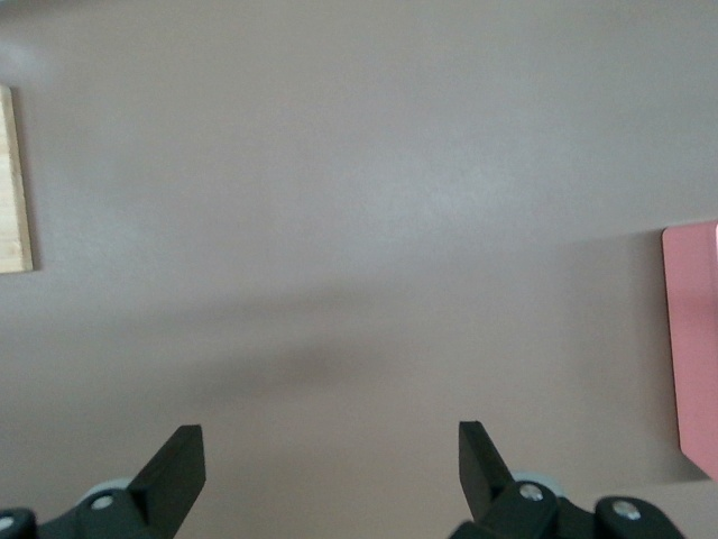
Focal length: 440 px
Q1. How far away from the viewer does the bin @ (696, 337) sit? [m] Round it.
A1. Looking through the camera, the bin @ (696, 337) is about 0.50 metres away.

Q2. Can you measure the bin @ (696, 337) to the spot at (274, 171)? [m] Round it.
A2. As the crow flies, the bin @ (696, 337) to the spot at (274, 171) is 0.54 metres.

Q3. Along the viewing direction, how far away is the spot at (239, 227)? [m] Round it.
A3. Judging by eye, the spot at (239, 227) is 0.56 metres from the camera.

